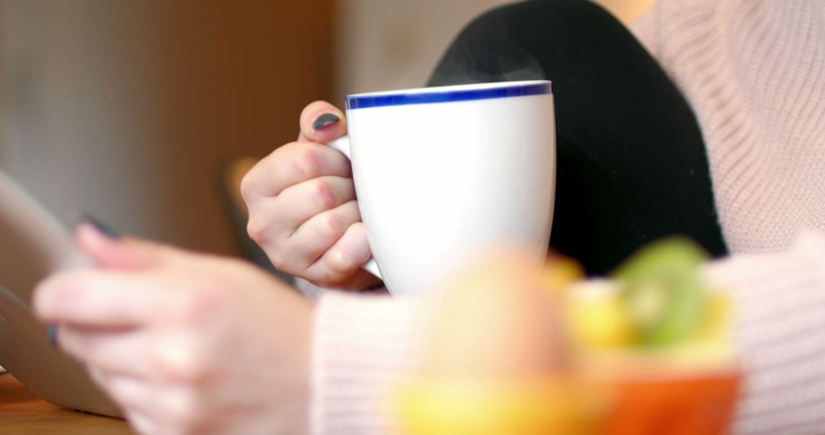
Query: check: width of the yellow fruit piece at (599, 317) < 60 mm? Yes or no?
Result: Yes
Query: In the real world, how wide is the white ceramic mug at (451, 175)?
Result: 94 mm
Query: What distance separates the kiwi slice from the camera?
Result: 431 mm
